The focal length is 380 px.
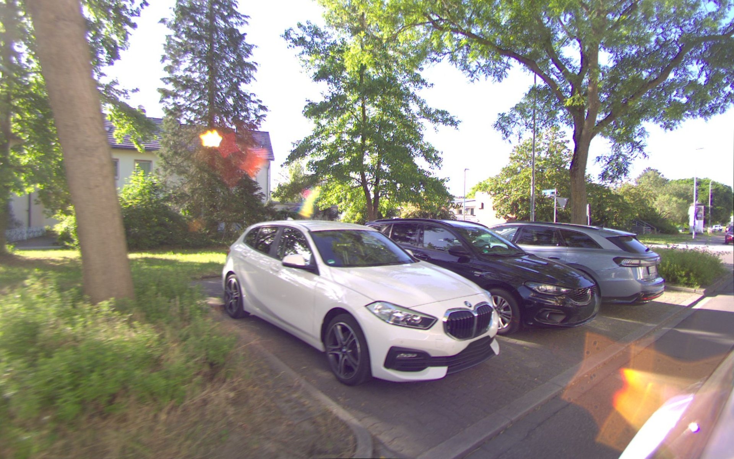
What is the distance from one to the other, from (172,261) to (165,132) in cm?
1003

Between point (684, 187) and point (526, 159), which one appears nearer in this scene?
point (526, 159)

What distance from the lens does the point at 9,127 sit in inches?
454

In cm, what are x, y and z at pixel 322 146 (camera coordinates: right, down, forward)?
(-194, -372, 1865)

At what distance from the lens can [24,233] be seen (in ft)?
70.9

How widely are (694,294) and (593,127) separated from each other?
207 inches

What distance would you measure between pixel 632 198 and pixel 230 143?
4072cm

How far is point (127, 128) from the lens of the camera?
13946mm

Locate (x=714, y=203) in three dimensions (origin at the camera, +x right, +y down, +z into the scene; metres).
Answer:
(54.05, -3.17, 58.17)

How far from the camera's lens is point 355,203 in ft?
71.8

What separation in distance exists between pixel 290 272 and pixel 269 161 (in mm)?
27978

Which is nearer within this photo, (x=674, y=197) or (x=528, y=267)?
(x=528, y=267)

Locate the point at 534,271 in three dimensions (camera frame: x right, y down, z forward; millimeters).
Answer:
(2295, 587, 5055)

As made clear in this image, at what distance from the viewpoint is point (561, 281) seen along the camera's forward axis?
16.3 ft

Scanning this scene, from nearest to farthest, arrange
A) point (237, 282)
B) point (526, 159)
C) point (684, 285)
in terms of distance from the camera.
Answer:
point (237, 282)
point (684, 285)
point (526, 159)

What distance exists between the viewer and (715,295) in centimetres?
871

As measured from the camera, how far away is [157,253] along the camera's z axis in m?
14.4

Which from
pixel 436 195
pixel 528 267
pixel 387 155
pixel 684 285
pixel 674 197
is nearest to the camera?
pixel 528 267

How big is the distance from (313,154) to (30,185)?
12.2m

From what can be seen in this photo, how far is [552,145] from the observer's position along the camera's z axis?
38361 millimetres

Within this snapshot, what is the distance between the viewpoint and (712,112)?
12877mm

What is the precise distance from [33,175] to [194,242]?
673 centimetres

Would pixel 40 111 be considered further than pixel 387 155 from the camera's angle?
No
